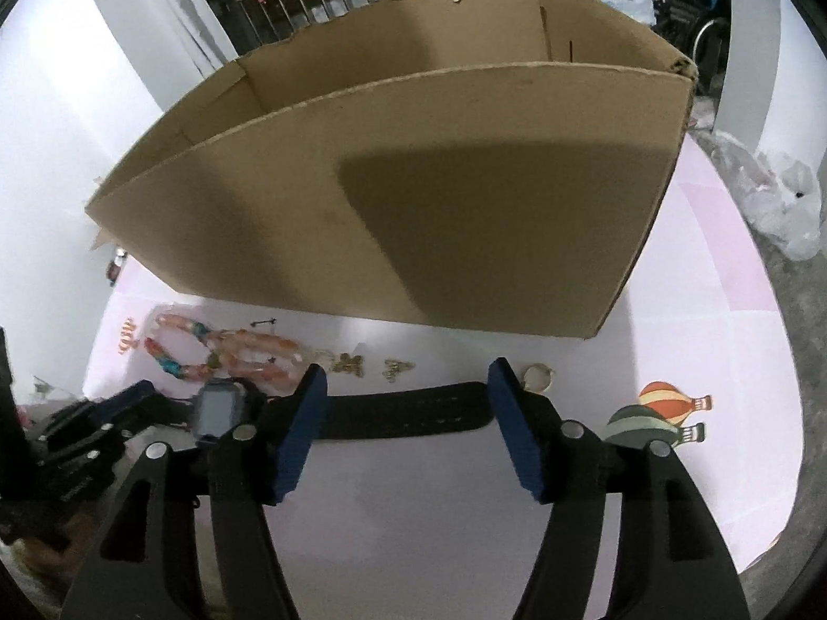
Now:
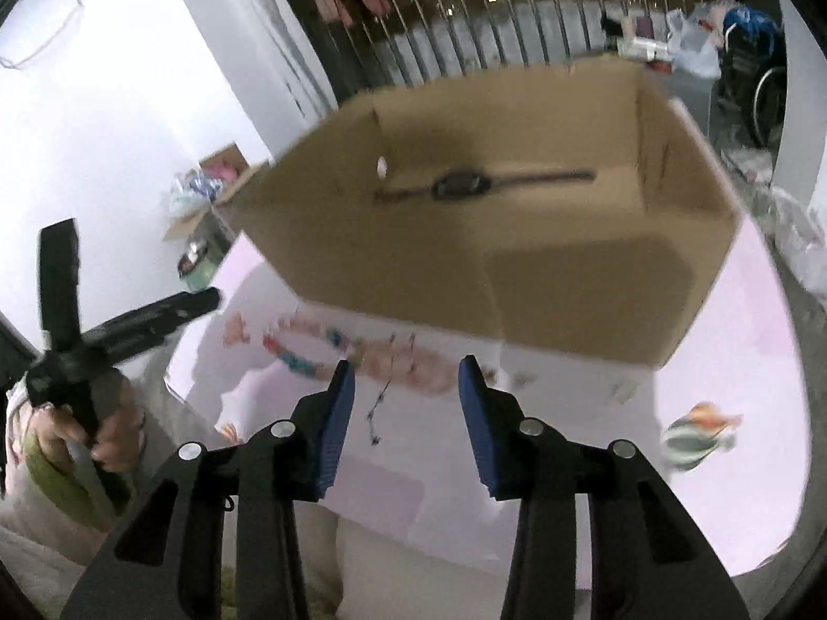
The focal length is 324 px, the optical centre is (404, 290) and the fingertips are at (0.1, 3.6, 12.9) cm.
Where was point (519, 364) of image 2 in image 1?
[411, 346]
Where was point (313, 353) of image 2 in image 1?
[186, 353]
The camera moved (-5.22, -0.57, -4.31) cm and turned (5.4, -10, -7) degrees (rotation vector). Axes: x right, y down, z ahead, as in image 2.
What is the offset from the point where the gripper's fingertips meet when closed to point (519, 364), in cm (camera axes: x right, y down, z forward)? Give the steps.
Match in image 1: (411, 346)
Lens distortion: too large to triangulate
Depth by eye: about 18.1 cm
Right of the camera: about 6.8 cm
Down from the camera: about 4.4 cm
Offset = (right, down, depth) - fingertips = (6.8, 4.4, 18.1) - (0.1, 3.6, 12.9) = (6.7, 0.8, 5.2) cm
Between the fingers? no
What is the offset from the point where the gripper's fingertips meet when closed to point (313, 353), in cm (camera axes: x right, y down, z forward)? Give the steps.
Match in image 1: (186, 353)
Lens distortion: too large to triangulate
Depth by eye: about 24.6 cm
Right of the camera: about -7.2 cm
Down from the camera: about 5.0 cm
Offset = (right, down, depth) - fingertips = (-7.2, 5.0, 24.6) - (0.1, 3.6, 12.9) = (-7.3, 1.4, 11.7) cm
Between the fingers? no
